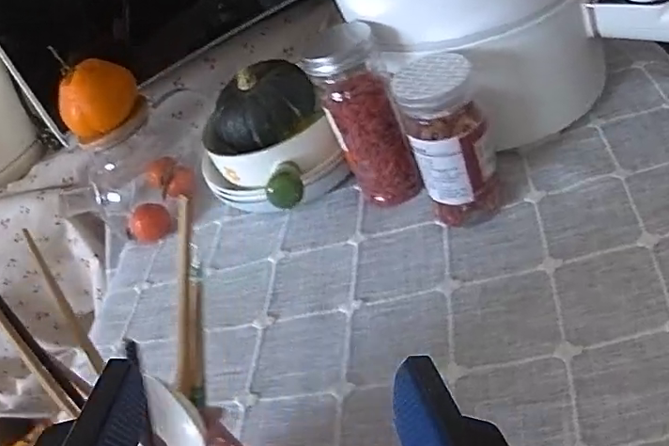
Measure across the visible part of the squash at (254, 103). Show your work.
True span ≈ 7.6 cm
Opposite edges: (241, 69), (271, 145)
Span in the image = √((271 − 241)² + (145 − 69)²) = 82 px
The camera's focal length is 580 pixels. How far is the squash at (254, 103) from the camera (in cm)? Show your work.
Distance = focal length × true span ÷ span in the image = 580 × 7.6 ÷ 82 = 53.8 cm
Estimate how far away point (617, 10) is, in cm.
35.3
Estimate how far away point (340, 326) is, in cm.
40.5
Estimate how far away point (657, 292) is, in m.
0.298
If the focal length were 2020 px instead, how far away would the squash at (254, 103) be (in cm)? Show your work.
Distance = focal length × true span ÷ span in the image = 2020 × 7.6 ÷ 82 = 187.2 cm
